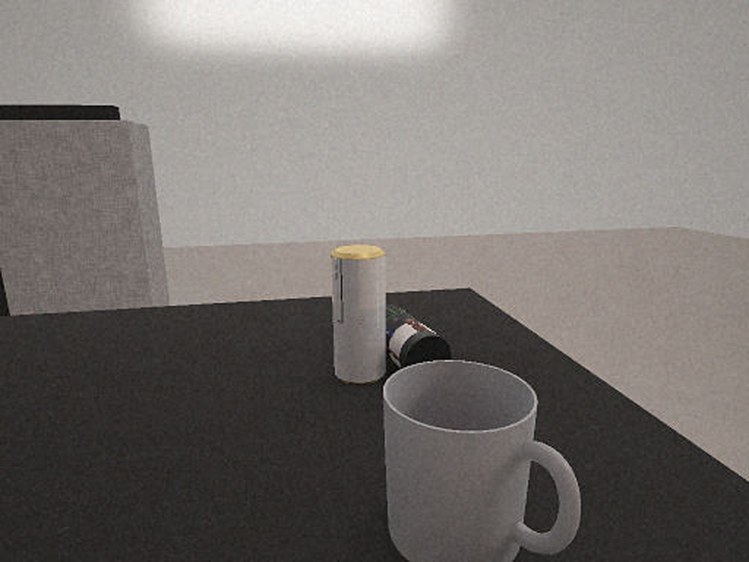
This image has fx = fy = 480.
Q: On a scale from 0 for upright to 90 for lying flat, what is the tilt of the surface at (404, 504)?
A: about 2 degrees
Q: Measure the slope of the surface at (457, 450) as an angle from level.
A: about 88 degrees
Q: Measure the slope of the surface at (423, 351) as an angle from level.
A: about 90 degrees
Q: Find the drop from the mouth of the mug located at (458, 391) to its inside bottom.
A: about 8.5 cm
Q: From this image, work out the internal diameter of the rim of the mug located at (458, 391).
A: about 8.3 cm
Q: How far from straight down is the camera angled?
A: about 76 degrees
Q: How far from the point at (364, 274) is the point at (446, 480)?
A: about 23.7 cm
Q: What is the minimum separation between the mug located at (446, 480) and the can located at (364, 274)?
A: about 15.1 cm
